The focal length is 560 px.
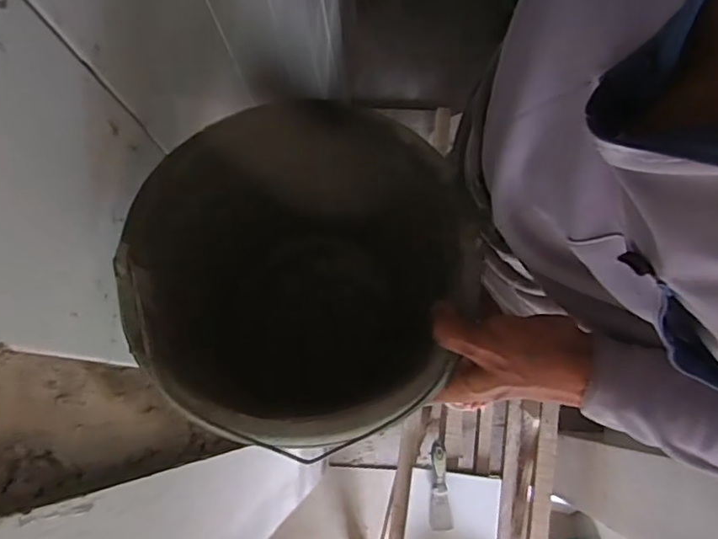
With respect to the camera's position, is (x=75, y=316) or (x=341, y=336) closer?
(x=75, y=316)

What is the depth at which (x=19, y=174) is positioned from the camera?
327 mm

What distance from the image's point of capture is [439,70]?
7.466 ft

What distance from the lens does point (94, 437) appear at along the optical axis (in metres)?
0.454

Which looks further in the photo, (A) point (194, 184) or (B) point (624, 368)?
(A) point (194, 184)

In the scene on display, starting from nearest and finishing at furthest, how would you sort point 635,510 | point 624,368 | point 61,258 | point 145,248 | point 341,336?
point 624,368 < point 61,258 < point 145,248 < point 341,336 < point 635,510

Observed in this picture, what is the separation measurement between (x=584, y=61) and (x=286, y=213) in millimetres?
331

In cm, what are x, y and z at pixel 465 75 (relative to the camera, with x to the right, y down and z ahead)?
(43.4, -78.5, 226.0)

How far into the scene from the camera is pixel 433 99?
2.290 m

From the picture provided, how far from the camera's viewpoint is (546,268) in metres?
0.375

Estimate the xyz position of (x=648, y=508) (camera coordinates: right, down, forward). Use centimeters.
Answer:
(52.4, 43.2, 100.3)

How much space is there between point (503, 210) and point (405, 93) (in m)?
2.056

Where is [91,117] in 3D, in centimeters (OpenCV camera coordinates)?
(-19.2, -10.9, 40.8)

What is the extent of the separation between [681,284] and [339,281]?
0.361 m

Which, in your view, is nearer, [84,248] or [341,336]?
[84,248]

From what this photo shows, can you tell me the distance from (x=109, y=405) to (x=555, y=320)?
1.204 ft

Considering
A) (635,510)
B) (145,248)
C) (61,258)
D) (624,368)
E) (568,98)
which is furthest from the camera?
(635,510)

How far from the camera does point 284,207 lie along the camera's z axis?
54.3 centimetres

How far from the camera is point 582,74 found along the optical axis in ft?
0.913

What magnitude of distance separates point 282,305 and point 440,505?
837mm

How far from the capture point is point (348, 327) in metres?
0.550

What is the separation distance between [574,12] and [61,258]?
0.344 m

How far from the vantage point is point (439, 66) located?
2.283m
